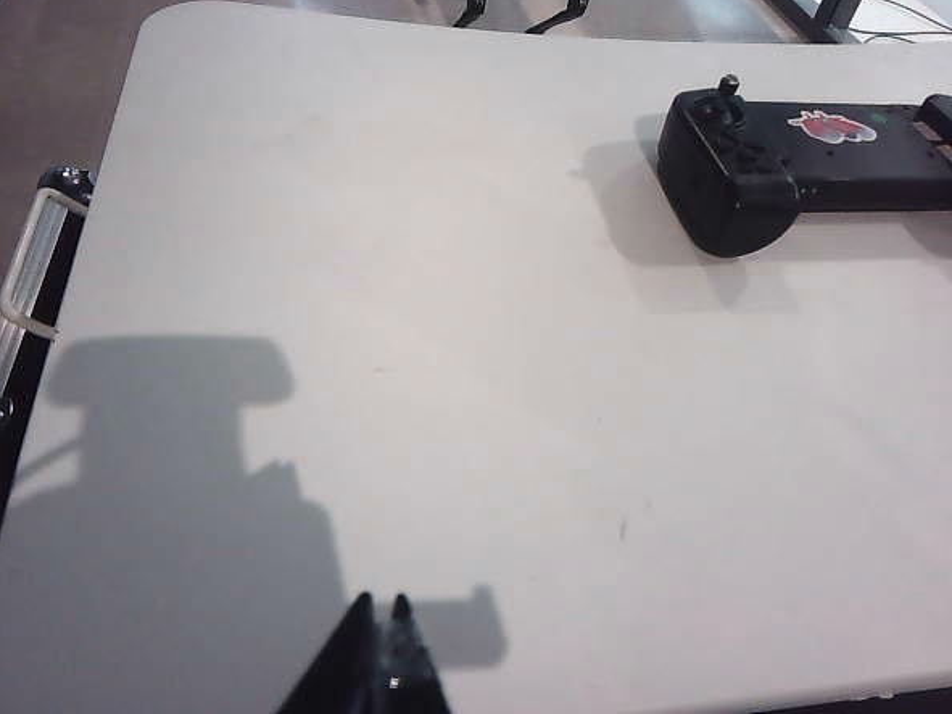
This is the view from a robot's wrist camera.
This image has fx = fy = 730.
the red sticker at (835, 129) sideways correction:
22.5 cm right.
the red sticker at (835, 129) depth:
41.9 cm.
